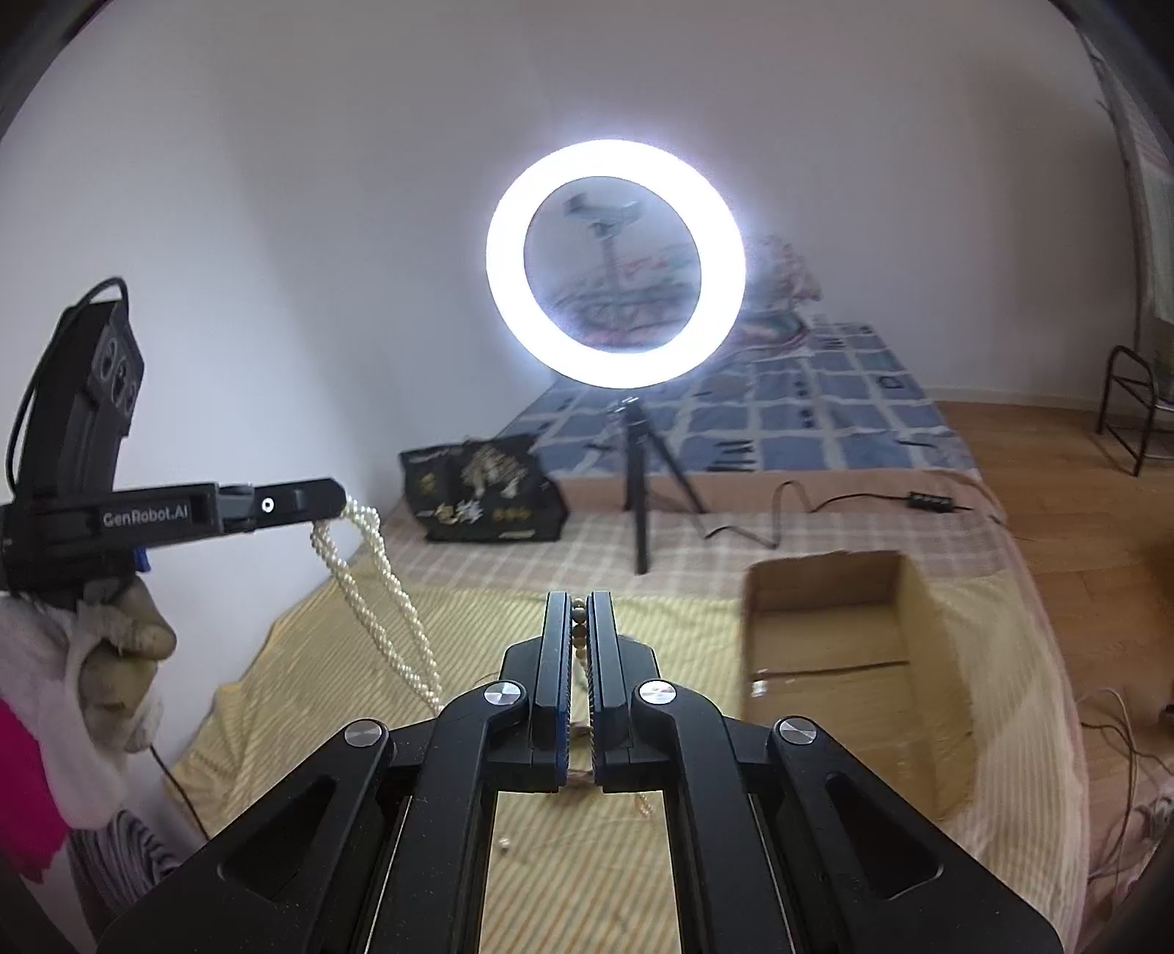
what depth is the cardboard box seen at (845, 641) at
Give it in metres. About 0.348 metres.
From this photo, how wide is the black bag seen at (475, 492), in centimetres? About 14.4 centimetres.
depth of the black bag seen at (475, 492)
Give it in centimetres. About 62.5 centimetres.
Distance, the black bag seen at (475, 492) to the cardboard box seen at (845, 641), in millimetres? About 498 millimetres.
